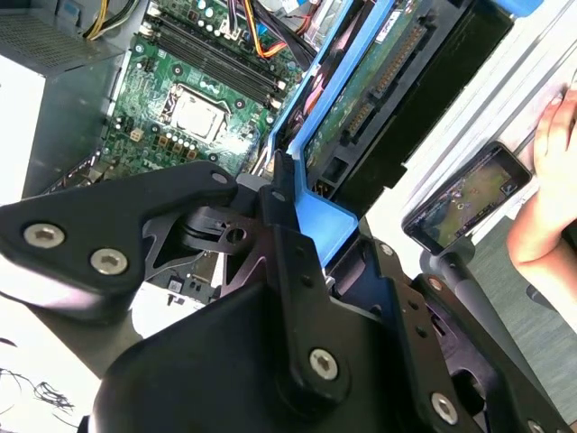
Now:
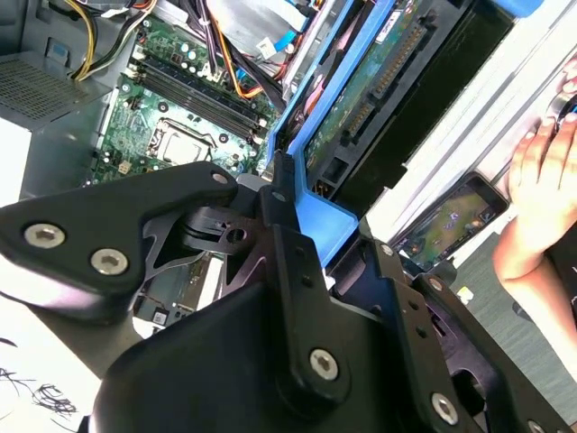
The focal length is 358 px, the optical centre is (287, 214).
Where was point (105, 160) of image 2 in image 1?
[117, 126]
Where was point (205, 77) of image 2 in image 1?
[222, 35]
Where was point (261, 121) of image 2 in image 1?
[280, 83]
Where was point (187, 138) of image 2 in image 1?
[202, 103]
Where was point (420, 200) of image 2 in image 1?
[440, 172]
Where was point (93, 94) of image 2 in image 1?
[105, 53]
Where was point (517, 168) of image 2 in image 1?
[542, 136]
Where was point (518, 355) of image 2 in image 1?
[527, 347]
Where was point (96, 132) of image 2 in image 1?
[108, 97]
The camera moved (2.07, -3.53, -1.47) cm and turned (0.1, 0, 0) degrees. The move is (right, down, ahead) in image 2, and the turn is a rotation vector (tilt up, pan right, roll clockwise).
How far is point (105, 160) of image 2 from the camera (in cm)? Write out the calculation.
Same point in image 1: (117, 126)
Lens distortion: small
Corrected for the turn = (117, 126) rotated by (-0.1, 0, 0) degrees = (117, 127)
Disparity in y = 127 − 160 = -33 px
Pixels from centre = 127 − 214 = -87 px
Depth = (focal length × move down − pixels from centre × move ahead) / disparity = (358 × (-3.53) − (-87) × (-1.47)) / (-33) = (-1263.74 − 127.89) / (-33) = -1391.63 / (-33) = 42.2 cm
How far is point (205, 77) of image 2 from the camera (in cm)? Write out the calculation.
Same point in image 1: (222, 35)
Lens distortion: small
Corrected for the turn = (222, 35) rotated by (-0.1, 0, 0) degrees = (222, 36)
Disparity in y = 36 − 77 = -41 px
Pixels from centre = 36 − 214 = -178 px
Depth = (focal length × move down − pixels from centre × move ahead) / disparity = (358 × (-3.53) − (-178) × (-1.47)) / (-41) = (-1263.74 − 261.66) / (-41) = -1525.4 / (-41) = 37.2 cm
